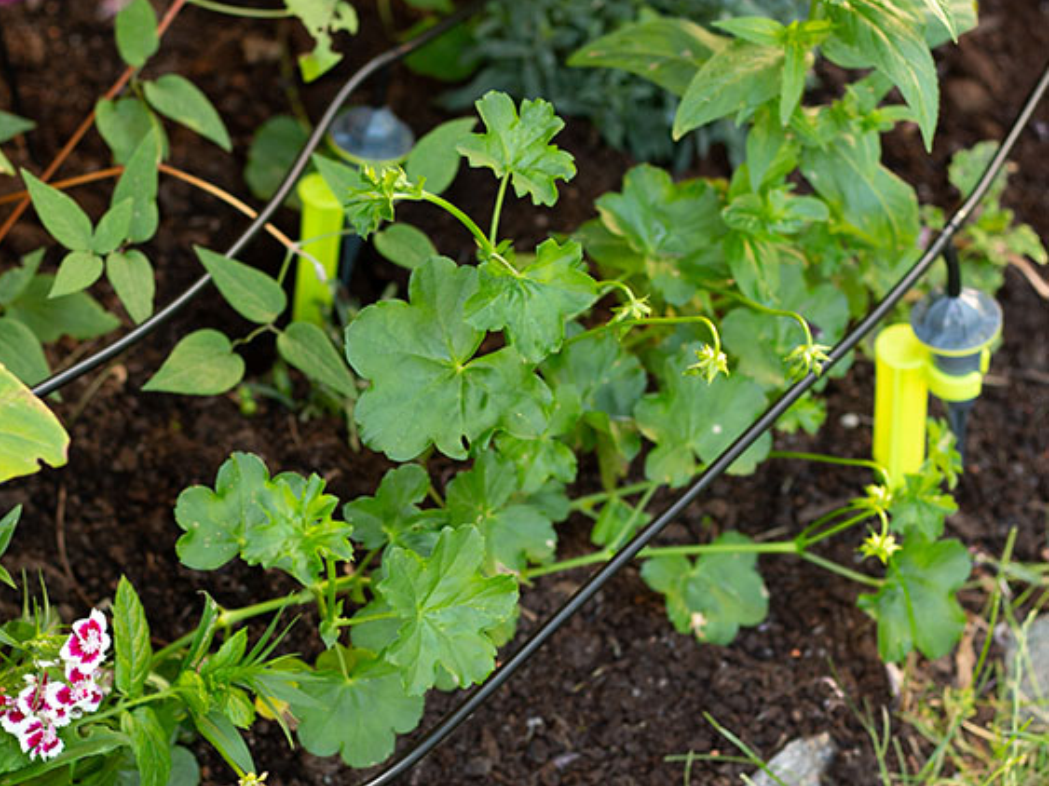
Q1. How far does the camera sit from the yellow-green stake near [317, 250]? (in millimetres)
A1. 1060mm

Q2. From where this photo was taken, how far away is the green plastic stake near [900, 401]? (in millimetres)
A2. 1035mm

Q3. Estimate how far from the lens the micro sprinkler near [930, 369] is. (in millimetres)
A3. 1027mm

